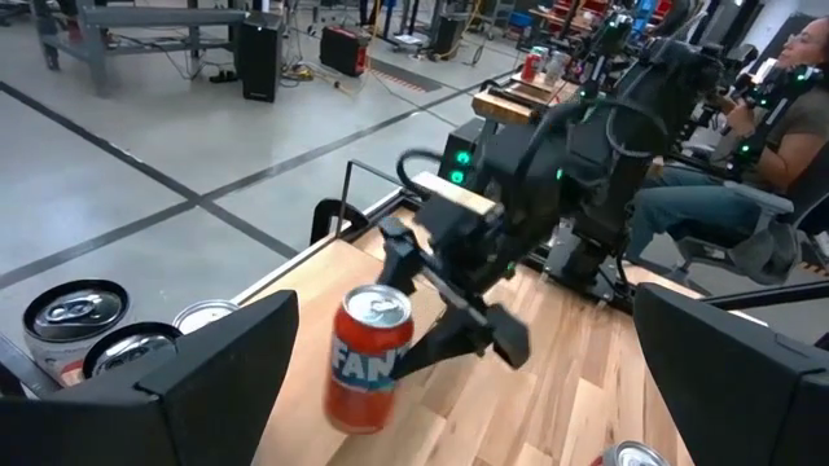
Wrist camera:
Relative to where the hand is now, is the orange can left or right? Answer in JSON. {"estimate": "left"}
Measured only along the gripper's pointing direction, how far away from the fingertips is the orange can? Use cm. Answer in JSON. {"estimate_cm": 17.0}
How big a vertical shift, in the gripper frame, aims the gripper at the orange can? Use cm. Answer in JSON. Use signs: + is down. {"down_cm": 14.0}
